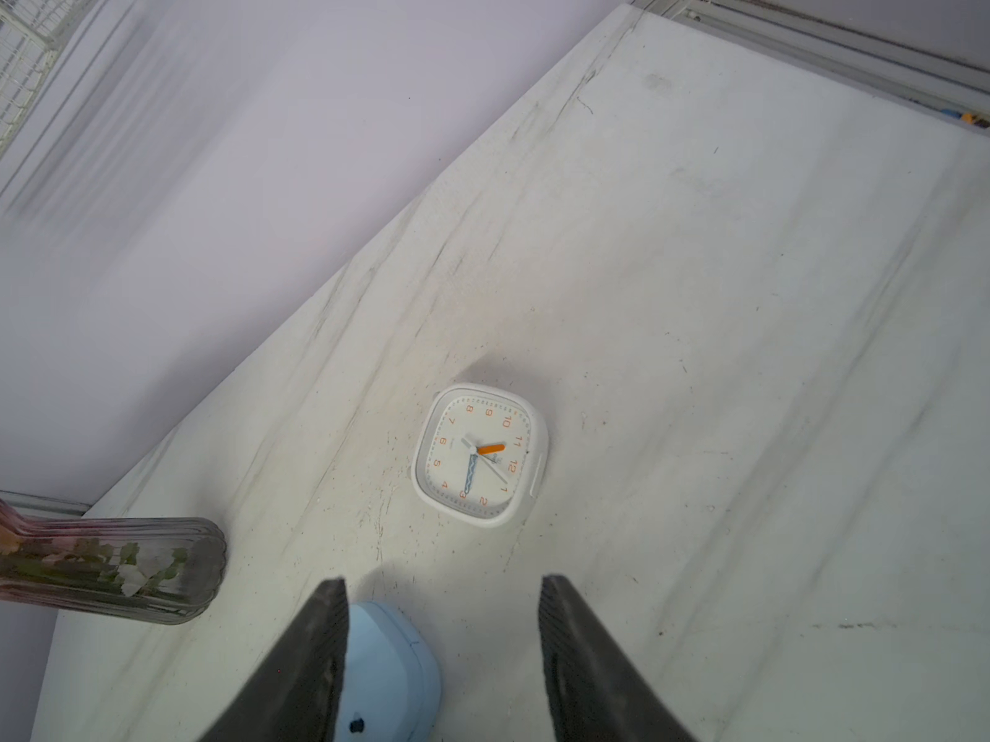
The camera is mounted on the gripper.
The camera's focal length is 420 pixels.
[request] How much reach is still needed along the approach axis to get level with the white alarm clock near <479, 456>? (Unit: cm) Roughly is fine.
[reply] about 18 cm
[request] Is the white alarm clock near <479, 456> to your left, gripper-wise?
[reply] no
